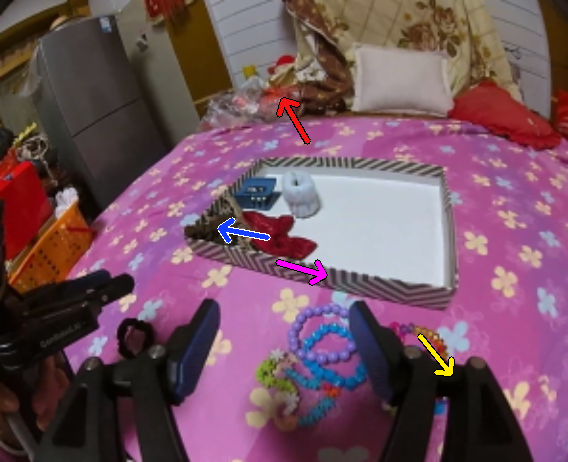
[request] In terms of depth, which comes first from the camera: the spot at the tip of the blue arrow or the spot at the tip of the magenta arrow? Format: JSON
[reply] {"answer": "spot at the tip of the magenta arrow"}
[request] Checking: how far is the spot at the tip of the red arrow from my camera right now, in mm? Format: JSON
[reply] {"answer_mm": 881}
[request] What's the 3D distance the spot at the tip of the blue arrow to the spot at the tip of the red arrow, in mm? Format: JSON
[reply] {"answer_mm": 766}
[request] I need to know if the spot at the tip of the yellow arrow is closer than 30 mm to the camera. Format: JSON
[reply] {"answer": false}
